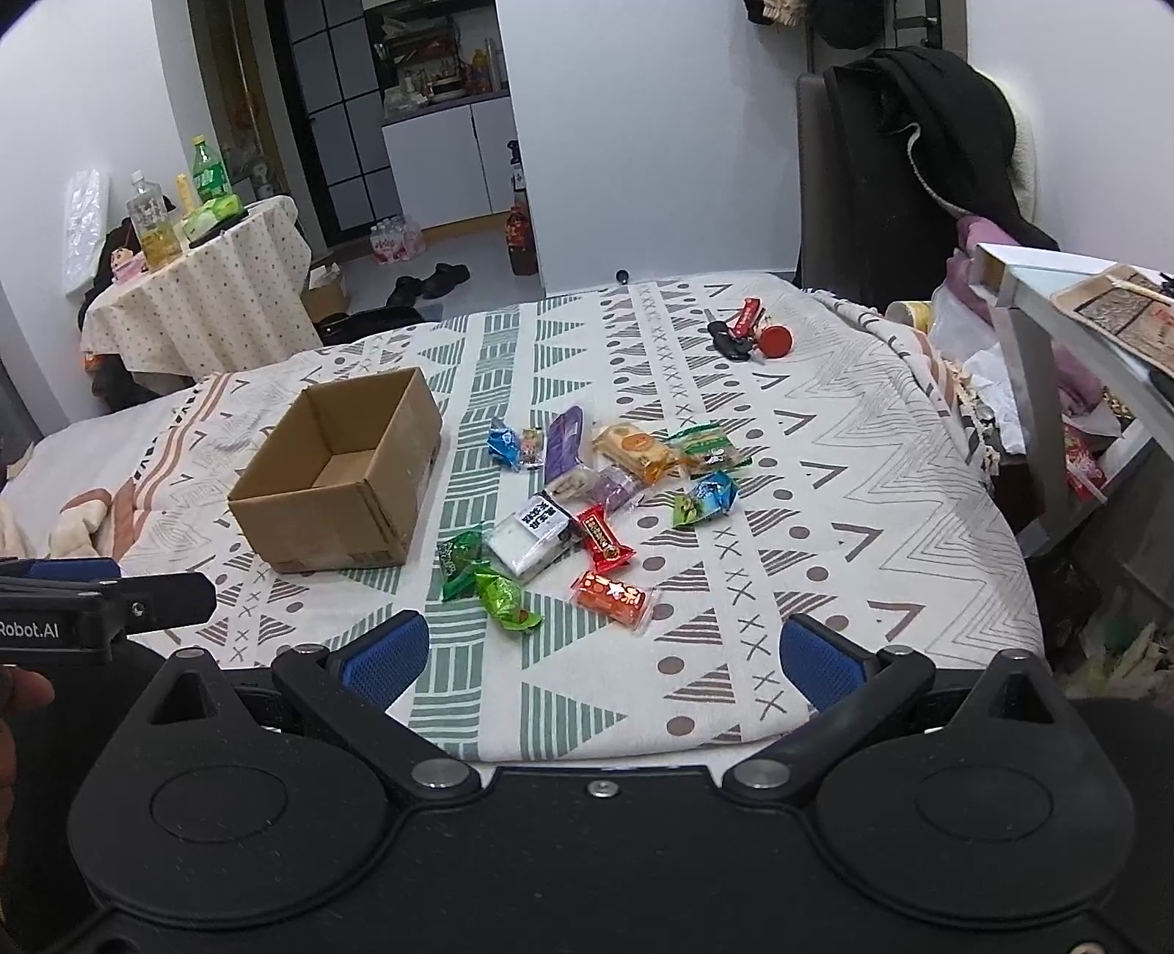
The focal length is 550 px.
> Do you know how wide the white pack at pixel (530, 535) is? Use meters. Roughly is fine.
Around 0.07 m across.
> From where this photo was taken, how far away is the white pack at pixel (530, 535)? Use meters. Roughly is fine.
0.45 m or so.
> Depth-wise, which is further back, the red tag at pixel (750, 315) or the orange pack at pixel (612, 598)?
the red tag
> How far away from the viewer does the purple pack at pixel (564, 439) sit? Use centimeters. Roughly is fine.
Somewhere near 54 cm.
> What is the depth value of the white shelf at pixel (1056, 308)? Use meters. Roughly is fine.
That's 0.26 m.
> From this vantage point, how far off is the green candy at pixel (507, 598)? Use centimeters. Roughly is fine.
I'd estimate 40 cm.
